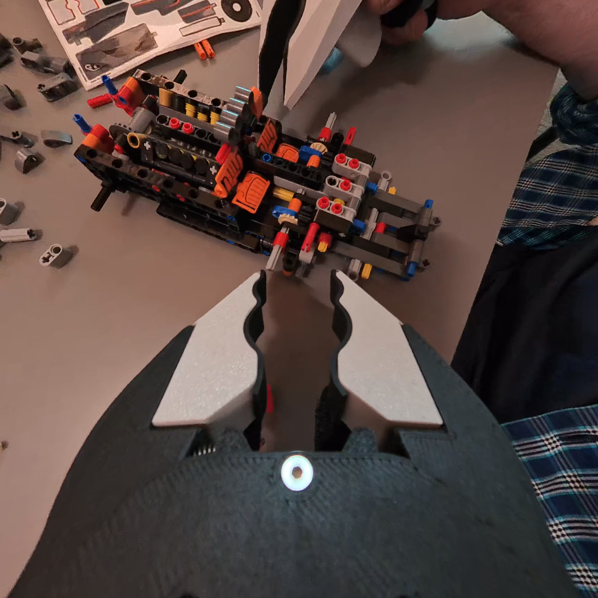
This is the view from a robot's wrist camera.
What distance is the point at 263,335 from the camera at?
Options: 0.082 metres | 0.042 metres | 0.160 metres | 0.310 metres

0.160 metres

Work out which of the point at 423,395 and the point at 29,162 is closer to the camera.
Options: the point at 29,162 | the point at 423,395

the point at 423,395

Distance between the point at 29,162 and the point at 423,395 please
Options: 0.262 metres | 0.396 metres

0.262 metres

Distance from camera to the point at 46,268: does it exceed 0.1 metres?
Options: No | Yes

Yes

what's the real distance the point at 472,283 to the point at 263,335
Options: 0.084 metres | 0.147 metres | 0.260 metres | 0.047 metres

0.147 metres

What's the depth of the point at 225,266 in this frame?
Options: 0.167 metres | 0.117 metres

0.167 metres

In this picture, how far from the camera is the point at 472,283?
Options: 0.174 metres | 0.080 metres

0.174 metres

